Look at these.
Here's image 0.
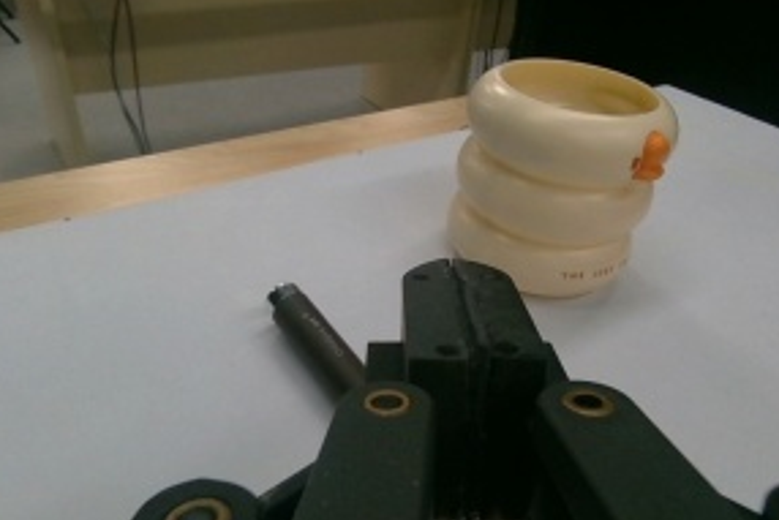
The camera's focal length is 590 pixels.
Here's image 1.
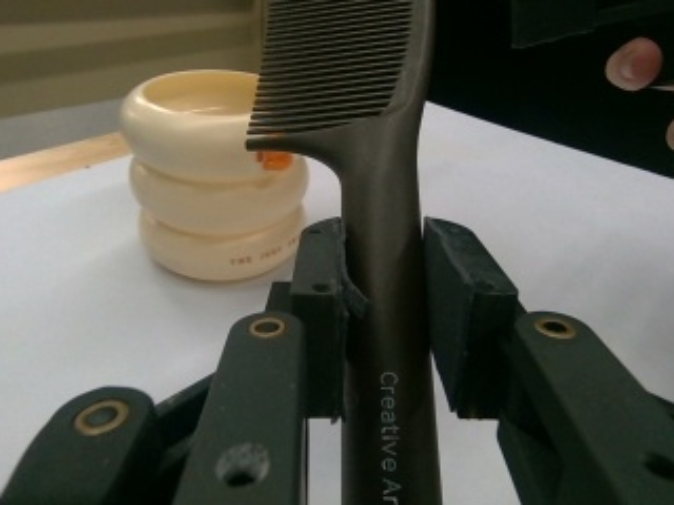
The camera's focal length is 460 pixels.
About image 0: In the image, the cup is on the right.
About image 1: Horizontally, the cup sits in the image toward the left.
